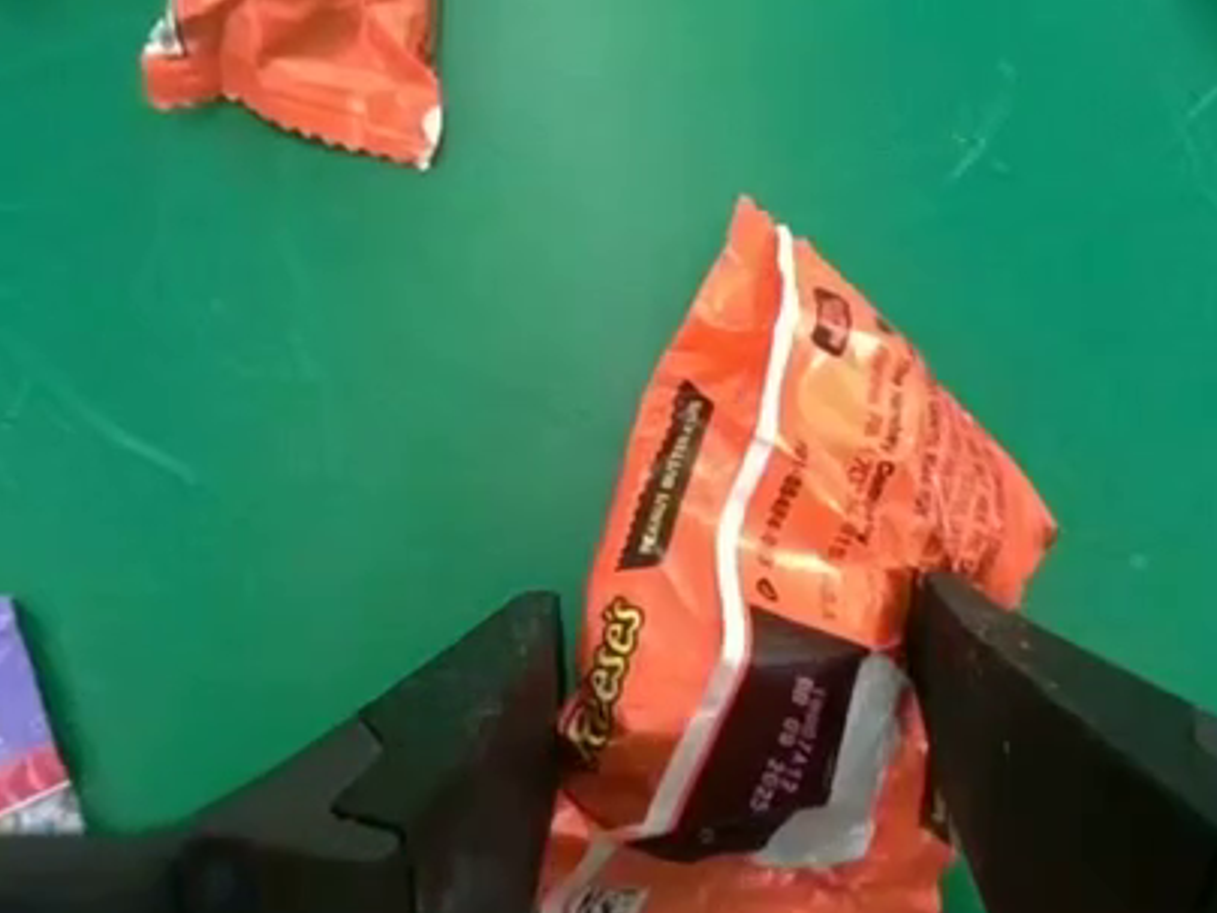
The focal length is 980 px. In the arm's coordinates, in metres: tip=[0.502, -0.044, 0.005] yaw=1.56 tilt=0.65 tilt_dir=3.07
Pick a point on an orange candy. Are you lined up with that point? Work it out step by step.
Orange candy: pixel (796, 592)
Where the gripper would land if it went straight down: (740, 655)
Error right in the picture: about 0.004 m
Error up in the picture: about 0.005 m
Picture right, in the arm's axes = (cos(yaw), sin(yaw)) = (cos(1.56), sin(1.56)) = (0.011, 1.000)
Picture up, in the arm's axes = (-sin(yaw), cos(yaw)) = (-1.000, 0.011)
Move = error right * picture right + error up * picture up = 0.004 * (0.011, 1.000) + 0.005 * (-1.000, 0.011) = (-0.005, 0.004) m
Goal = tip + move = (0.502, -0.044) + (-0.005, 0.004) = (0.497, -0.040) m
Length of the move = sqrt((-0.005)^2 + 0.004^2) = 0.006 m
Lined up (within 0.02 m)? 0.006 < 0.02, so yes
